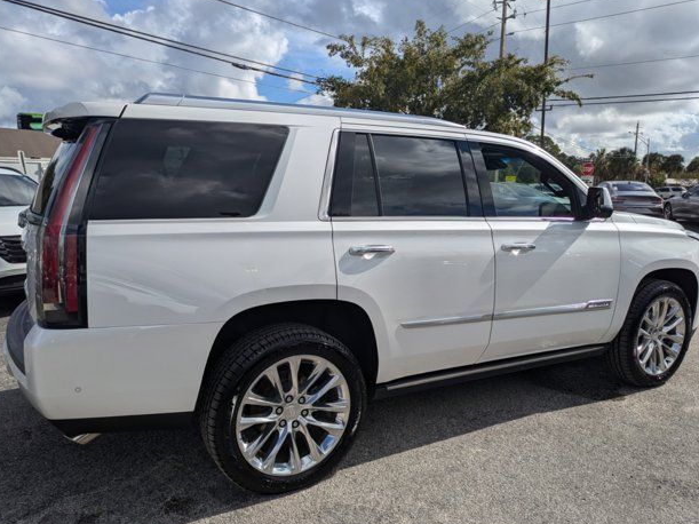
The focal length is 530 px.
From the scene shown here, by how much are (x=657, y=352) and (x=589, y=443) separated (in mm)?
1275

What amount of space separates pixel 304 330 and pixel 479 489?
122 cm

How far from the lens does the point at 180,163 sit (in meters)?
2.49

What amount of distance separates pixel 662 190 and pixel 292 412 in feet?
142

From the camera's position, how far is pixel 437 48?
2152cm

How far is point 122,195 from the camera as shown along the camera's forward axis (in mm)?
2352

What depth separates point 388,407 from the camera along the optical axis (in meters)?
3.69

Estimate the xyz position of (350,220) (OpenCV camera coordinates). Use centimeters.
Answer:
(1, -22, 278)

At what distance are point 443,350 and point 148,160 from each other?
1873mm

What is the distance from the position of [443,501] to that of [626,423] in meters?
1.58

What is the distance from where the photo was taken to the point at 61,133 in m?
2.77

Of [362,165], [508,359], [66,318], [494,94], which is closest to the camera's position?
[66,318]

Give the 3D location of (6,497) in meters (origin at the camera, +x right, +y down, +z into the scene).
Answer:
(-1.66, 1.14, 2.59)

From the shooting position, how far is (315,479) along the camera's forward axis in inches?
108

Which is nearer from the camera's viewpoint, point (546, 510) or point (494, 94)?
point (546, 510)

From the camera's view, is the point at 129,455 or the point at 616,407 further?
the point at 616,407

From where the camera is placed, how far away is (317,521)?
8.14ft

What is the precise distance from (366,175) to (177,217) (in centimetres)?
104

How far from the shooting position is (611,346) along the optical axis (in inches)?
154

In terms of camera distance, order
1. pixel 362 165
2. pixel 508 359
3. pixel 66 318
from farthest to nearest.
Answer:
pixel 508 359 > pixel 362 165 > pixel 66 318

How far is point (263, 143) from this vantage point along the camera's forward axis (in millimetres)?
2685

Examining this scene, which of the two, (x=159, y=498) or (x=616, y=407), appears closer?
(x=159, y=498)

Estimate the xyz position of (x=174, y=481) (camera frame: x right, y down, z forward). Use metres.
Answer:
(-0.91, 1.13, 2.77)
